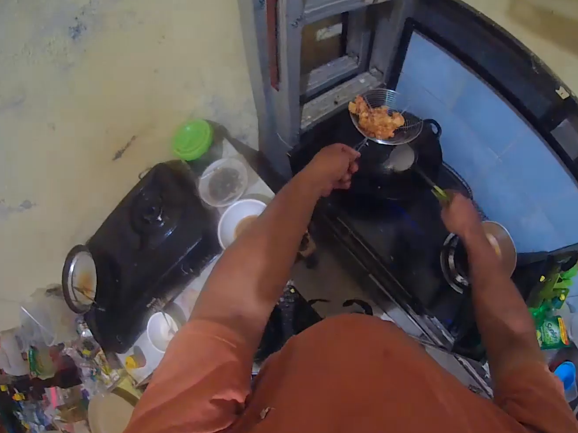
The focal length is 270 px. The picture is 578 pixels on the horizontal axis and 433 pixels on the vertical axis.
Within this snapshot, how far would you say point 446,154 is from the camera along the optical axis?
30.10 inches

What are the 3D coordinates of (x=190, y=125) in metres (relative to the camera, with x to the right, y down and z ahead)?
(-0.318, -0.285, 0.787)

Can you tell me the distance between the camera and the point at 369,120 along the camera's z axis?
21.87 inches

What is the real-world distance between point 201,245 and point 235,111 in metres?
0.494

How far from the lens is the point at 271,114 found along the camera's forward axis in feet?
2.511

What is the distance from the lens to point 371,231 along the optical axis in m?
0.802

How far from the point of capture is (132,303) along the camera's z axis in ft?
2.268

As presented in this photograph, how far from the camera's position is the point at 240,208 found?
739 millimetres

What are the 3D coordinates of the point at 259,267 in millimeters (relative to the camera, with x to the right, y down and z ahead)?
(-36, 60, 317)

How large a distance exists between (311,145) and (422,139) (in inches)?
12.71

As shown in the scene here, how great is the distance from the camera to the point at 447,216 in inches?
18.17

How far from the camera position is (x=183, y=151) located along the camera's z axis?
0.796 m

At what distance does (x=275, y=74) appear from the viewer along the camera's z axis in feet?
1.863

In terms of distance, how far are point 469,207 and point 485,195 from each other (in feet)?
1.331

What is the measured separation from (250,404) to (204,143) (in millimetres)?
729

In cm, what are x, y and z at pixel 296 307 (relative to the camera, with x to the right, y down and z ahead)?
(3.2, 48.0, 137.9)
